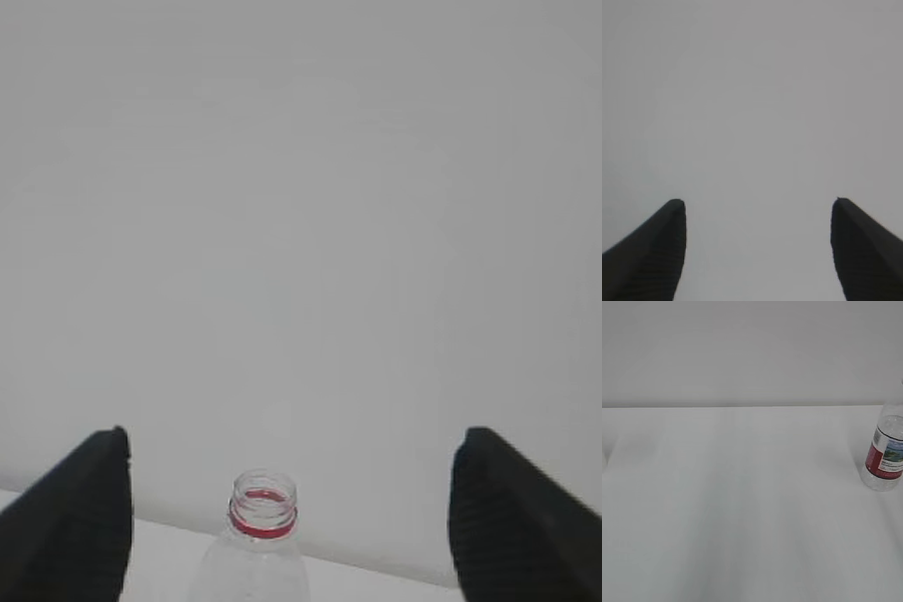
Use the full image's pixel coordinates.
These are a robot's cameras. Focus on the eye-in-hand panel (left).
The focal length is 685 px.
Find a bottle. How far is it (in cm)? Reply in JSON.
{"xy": [252, 588], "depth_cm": 31.2}
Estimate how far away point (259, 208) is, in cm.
51.3
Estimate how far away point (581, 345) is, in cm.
51.2
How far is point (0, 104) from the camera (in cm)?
51.8
